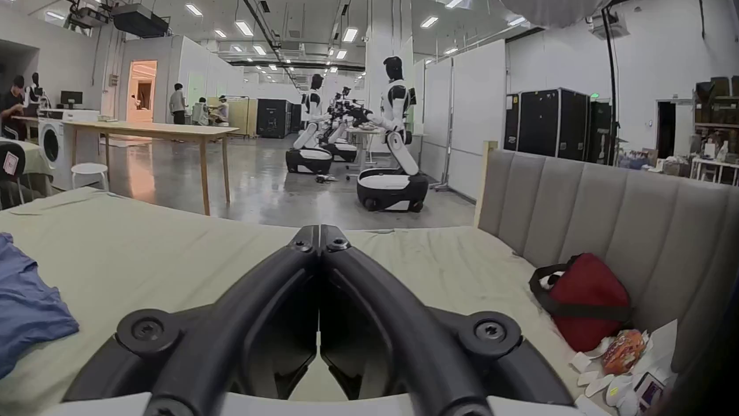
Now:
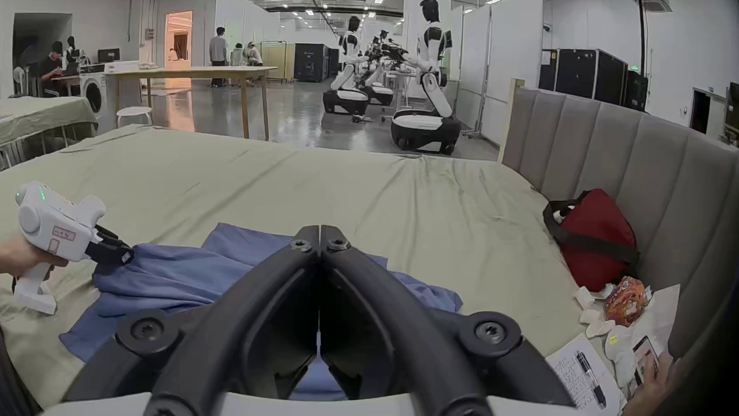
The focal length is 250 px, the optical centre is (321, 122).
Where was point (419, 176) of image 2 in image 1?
[394, 256]
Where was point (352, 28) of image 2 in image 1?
[314, 85]
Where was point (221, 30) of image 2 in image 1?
[180, 87]
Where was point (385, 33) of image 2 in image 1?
[347, 89]
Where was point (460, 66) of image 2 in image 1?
[424, 119]
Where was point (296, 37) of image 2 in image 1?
[259, 92]
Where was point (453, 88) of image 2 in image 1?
[417, 142]
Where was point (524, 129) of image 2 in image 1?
[501, 192]
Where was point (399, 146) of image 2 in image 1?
[366, 207]
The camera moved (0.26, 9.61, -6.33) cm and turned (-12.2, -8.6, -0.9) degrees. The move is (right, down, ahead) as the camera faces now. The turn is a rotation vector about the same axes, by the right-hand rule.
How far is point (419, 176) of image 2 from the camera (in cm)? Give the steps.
In image 1: (394, 256)
Lens distortion: too large to triangulate
Estimated depth ≈ 81.4 cm
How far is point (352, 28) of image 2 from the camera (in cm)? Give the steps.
In image 1: (314, 85)
Lens distortion: small
Without the rotation = (314, 85) rotated by (12.2, 8.6, 0.9) degrees = (354, 28)
Disparity in x = 354 − 352 = 2 px, too small to triangulate
Estimated depth ≈ 372.3 cm
